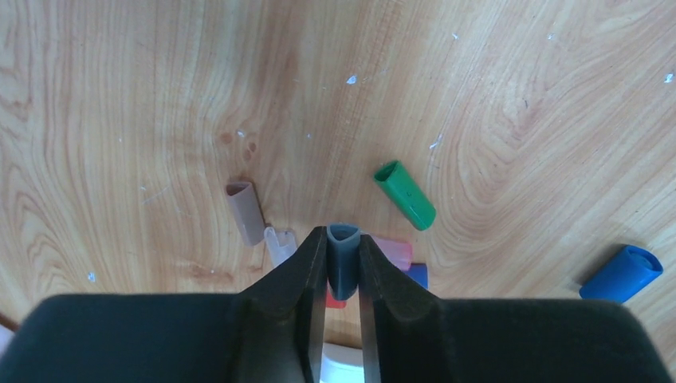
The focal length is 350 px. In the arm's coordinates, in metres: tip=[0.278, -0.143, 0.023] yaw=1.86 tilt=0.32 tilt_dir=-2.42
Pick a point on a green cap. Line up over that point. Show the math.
Green cap: pixel (393, 179)
Where the gripper would land: (346, 220)
Offset right in the image ~ 0.019 m
Offset up in the image ~ 0.030 m
Image right, in the arm's axes = (cos(yaw), sin(yaw)) = (cos(1.86), sin(1.86)) = (-0.285, 0.958)
Image up, in the arm's axes = (-sin(yaw), cos(yaw)) = (-0.958, -0.285)
Move = offset right * image right + offset up * image up = 0.019 * (-0.285, 0.958) + 0.030 * (-0.958, -0.285) = (-0.034, 0.010) m
Goal = tip + move = (0.278, -0.143) + (-0.034, 0.010) = (0.244, -0.133) m
Distance to move = sqrt((-0.034)**2 + 0.010**2) = 0.035 m
Lined up to begin with (within 0.02 m)? 0.035 >= 0.02, so no
